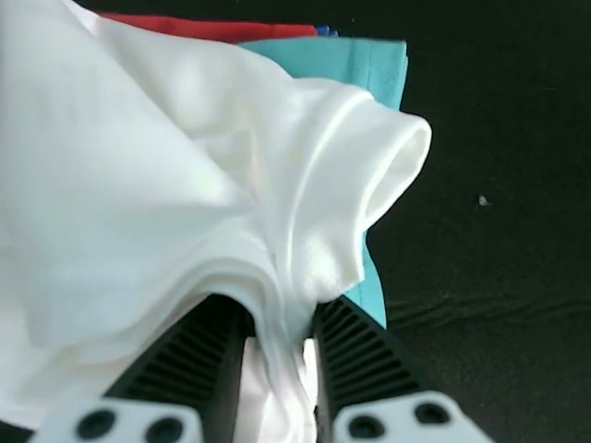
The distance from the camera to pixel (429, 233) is 27.1 cm.
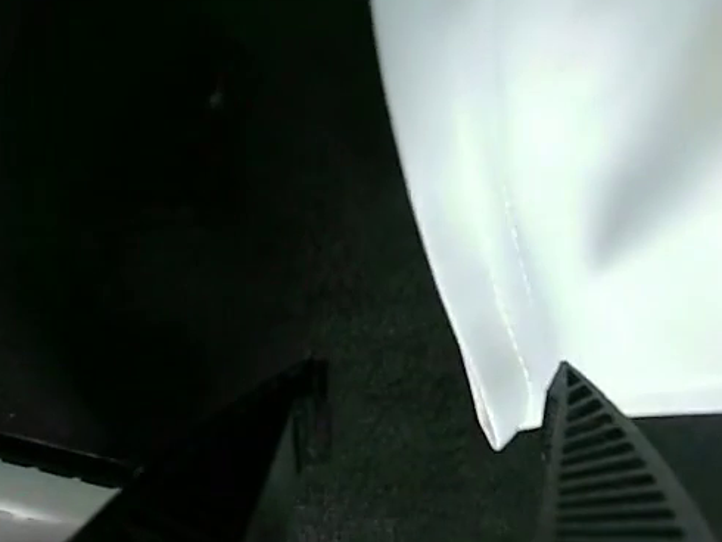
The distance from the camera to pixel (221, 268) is 16.7 cm.
